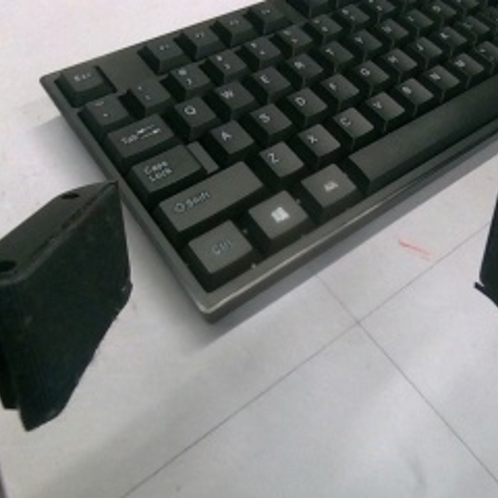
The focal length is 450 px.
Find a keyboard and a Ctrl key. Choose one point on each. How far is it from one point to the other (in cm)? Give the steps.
Keyboard: pixel (264, 123), depth ≈ 17.8 cm
Ctrl key: pixel (218, 254), depth ≈ 14.7 cm
Offset across the image ≈ 5.3 cm
Depth offset = 17.8 - 14.7 = 3.1 cm
Straight-line distance = sqrt(offset across the image^2 + depth offset^2) = sqrt(5.3^2 + 3.1^2) = 6.1 cm
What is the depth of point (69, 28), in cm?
23.3
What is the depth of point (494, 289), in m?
0.094
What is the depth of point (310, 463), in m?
0.131
